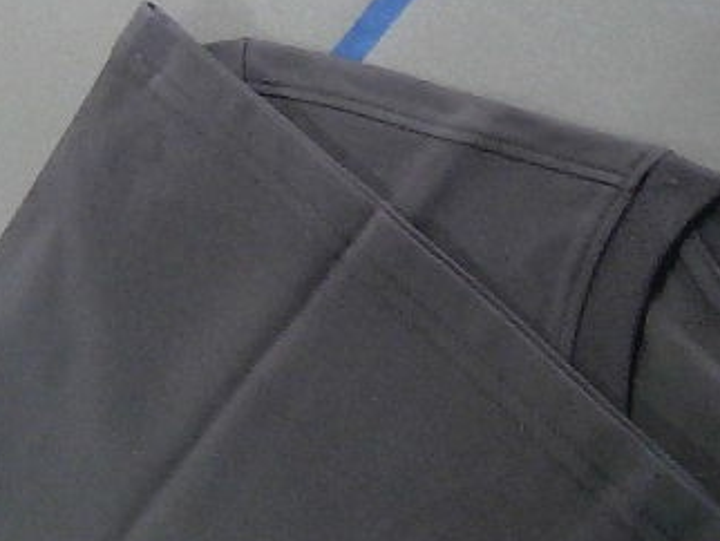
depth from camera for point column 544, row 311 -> 0.292 m
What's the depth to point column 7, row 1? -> 0.366 m
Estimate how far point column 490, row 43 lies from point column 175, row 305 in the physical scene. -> 0.129 m
